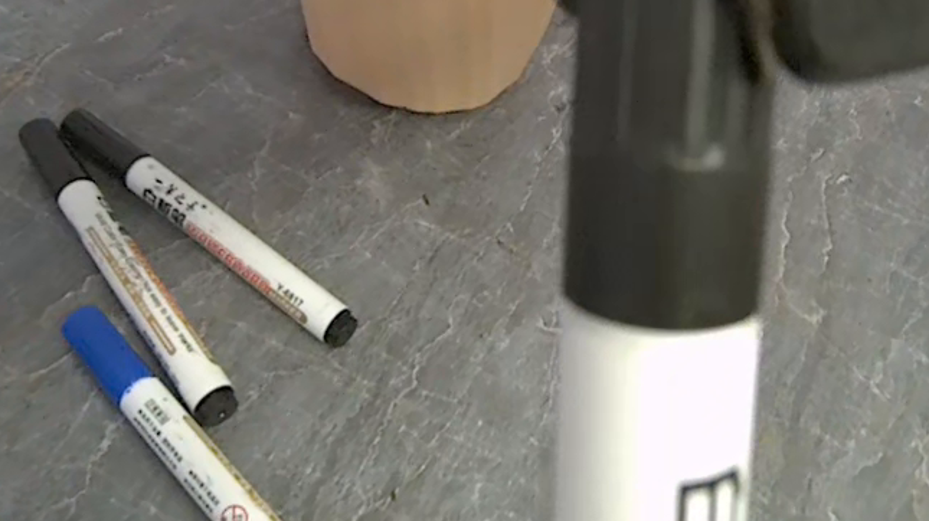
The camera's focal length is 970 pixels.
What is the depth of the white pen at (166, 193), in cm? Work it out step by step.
Physical size: about 13.8 cm
Edge pixels: (66, 116), (351, 336)
Size in pixels = sqrt((351 - 66)^2 + (336 - 116)^2) = 360 px
Depth = focal length * physical size / size in pixels = 970 * 13.8 / 360 = 37.2 cm
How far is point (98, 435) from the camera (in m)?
0.310
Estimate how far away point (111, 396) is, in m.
0.314
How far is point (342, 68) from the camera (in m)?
0.429
